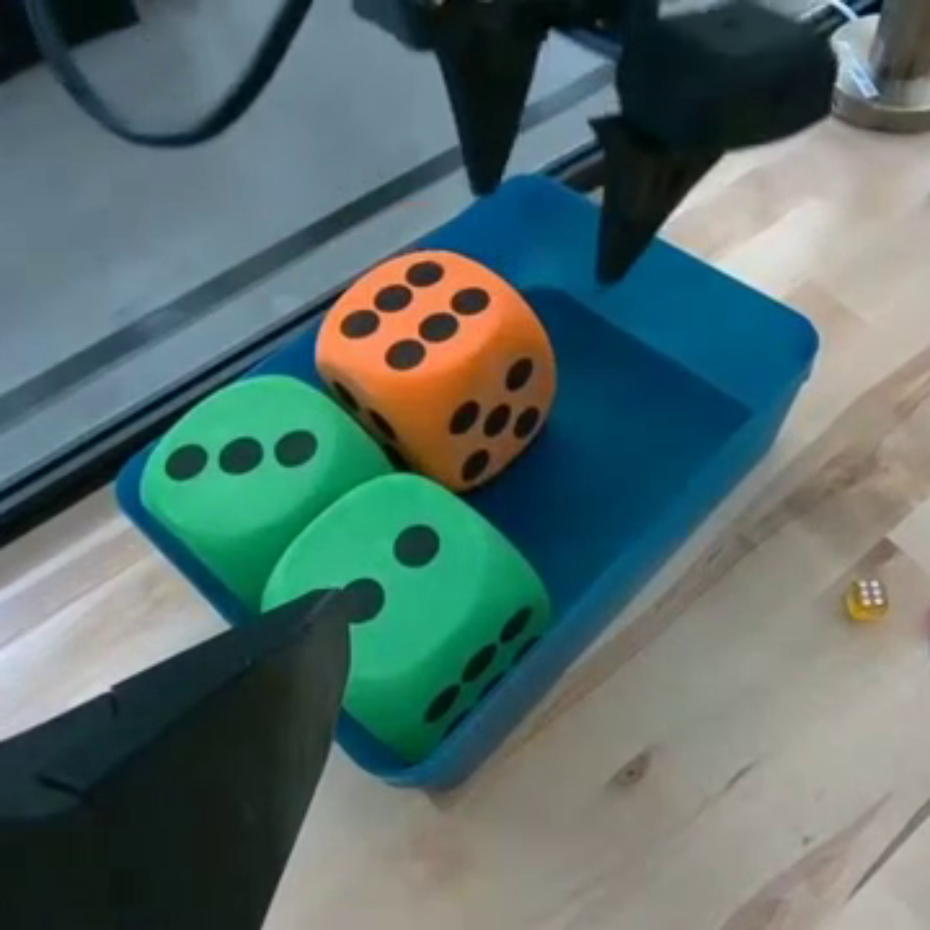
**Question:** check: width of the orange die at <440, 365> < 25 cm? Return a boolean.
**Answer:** True

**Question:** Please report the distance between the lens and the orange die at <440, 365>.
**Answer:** 33.7 cm.

